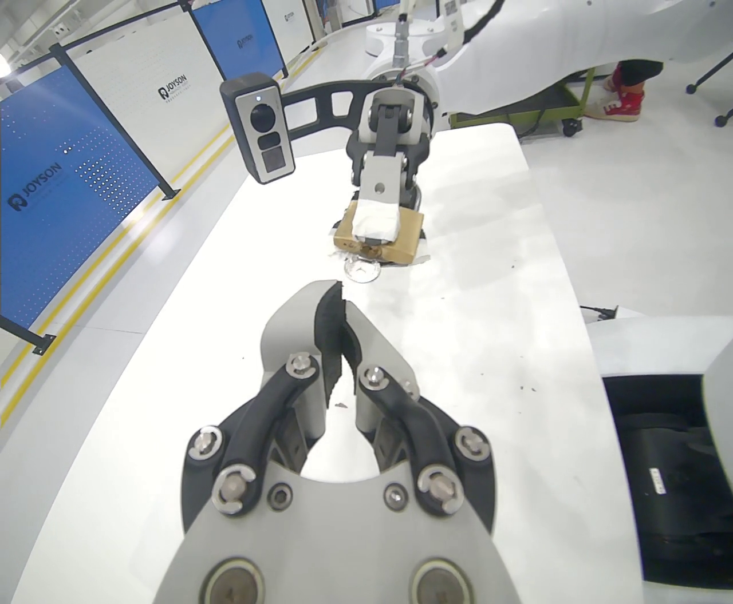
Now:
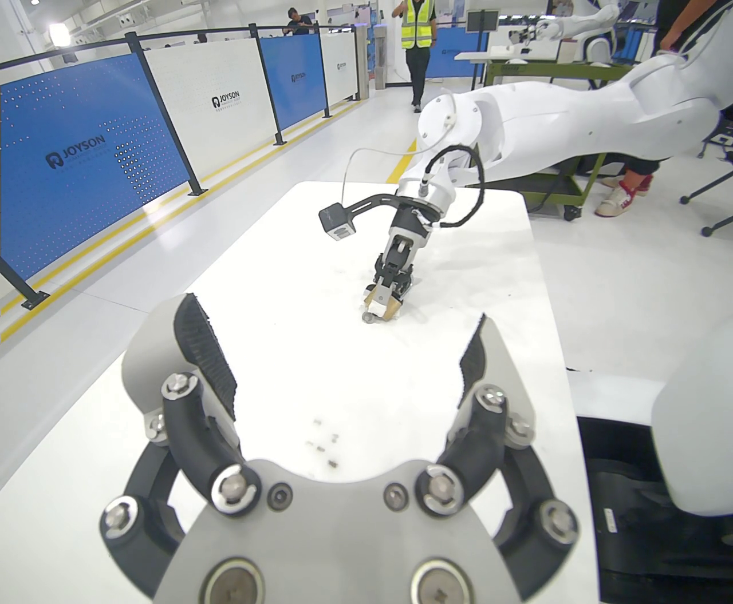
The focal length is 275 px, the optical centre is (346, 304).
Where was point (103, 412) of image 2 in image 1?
[87, 491]
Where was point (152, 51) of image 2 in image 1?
[84, 57]
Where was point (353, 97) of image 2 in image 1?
[309, 48]
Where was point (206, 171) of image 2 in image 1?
[174, 170]
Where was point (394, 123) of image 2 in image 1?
[361, 65]
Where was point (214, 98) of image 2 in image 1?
[160, 89]
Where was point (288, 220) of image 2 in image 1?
[246, 219]
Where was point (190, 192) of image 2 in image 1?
[163, 196]
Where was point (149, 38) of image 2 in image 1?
[79, 43]
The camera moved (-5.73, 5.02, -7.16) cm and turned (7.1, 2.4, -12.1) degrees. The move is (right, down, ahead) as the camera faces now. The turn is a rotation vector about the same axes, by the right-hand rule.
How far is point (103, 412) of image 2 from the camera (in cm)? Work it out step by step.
In image 1: (87, 491)
Lens distortion: too large to triangulate
Estimated depth: about 32.8 cm
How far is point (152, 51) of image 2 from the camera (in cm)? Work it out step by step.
In image 1: (84, 57)
Lens distortion: too large to triangulate
Estimated depth: about 174.7 cm
